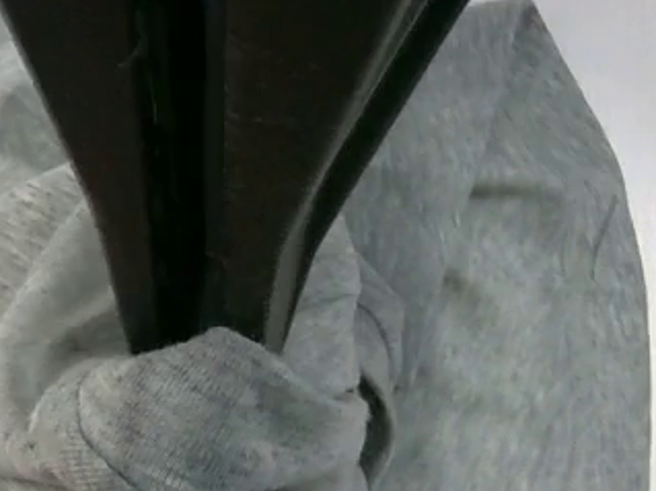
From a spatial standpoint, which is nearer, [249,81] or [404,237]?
[249,81]

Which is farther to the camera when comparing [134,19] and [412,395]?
[412,395]

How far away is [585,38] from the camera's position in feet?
0.946

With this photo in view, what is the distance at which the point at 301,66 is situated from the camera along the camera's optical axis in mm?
70

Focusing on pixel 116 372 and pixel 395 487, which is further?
pixel 395 487

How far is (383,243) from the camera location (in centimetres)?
24.6

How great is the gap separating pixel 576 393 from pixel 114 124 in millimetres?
210

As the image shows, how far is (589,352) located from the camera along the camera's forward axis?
0.259 meters

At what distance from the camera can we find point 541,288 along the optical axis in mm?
261

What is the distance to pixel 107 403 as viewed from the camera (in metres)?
0.097

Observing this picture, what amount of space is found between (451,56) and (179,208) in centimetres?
19.8

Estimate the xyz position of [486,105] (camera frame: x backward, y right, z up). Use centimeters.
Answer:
(-26.9, 4.9, 4.3)

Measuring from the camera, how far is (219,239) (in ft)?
0.296

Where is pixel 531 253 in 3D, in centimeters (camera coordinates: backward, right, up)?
(-26.2, 6.3, -0.3)

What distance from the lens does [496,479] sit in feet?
0.806

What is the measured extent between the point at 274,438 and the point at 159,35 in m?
0.052

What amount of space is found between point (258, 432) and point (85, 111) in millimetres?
45
